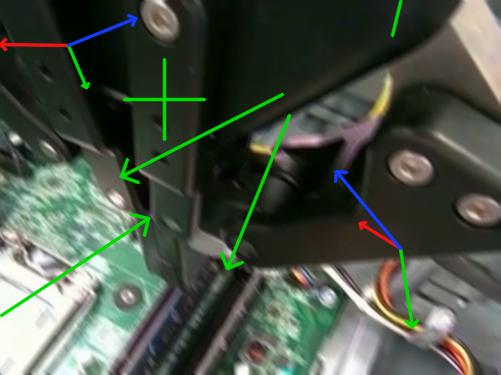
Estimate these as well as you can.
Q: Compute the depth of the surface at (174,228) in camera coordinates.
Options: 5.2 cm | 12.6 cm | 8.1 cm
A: 12.6 cm
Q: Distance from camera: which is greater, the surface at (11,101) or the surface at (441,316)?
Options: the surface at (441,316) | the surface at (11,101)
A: the surface at (441,316)
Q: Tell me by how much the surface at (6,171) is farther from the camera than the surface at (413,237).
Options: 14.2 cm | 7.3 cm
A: 14.2 cm
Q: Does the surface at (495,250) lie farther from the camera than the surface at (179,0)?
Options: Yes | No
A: Yes
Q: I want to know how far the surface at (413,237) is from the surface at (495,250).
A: 1.3 cm
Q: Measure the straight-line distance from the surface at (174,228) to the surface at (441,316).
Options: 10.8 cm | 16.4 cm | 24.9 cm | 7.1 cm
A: 10.8 cm
